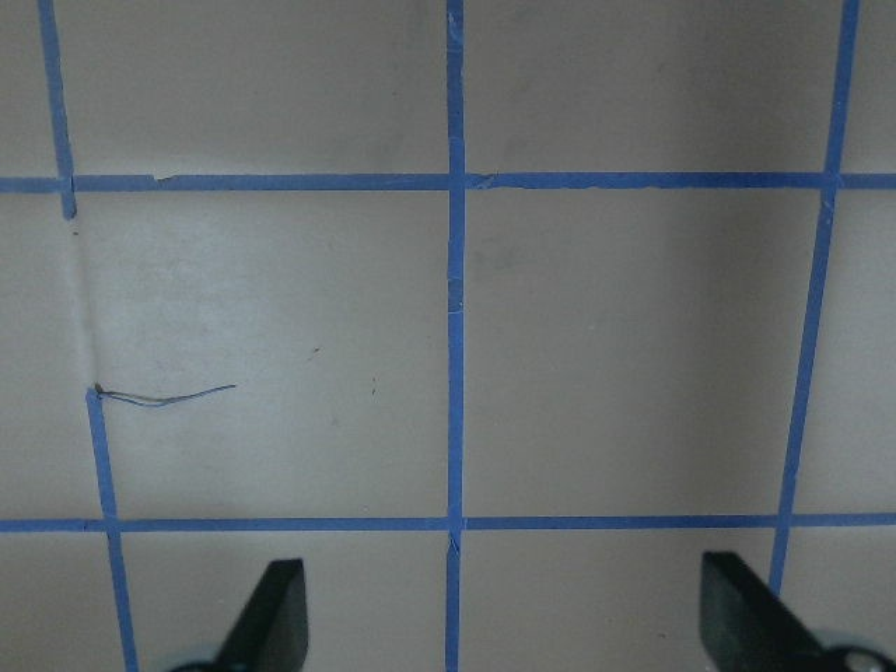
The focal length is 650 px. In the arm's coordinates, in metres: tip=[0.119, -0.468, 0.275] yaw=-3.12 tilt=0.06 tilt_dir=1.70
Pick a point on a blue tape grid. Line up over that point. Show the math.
Blue tape grid: pixel (455, 181)
Where the gripper would land: (466, 348)
Gap right in the picture ≈ -0.005 m
Gap up in the picture ≈ 0.110 m
Picture right, in the arm's axes = (cos(yaw), sin(yaw)) = (cos(-3.12), sin(-3.12)) = (-1.000, -0.022)
Picture up, in the arm's axes = (-sin(yaw), cos(yaw)) = (0.022, -1.000)
Move = gap right × picture right + gap up × picture up = -0.005 × (-1.000, -0.022) + 0.110 × (0.022, -1.000) = (0.007, -0.110) m
Target = tip + move = (0.119, -0.468) + (0.007, -0.110) = (0.126, -0.578) m
Length of the move = √(0.007² + (-0.110)²) = 0.110 m
Lined up already (within 0.02 m)? 0.110 ≥ 0.02, so no
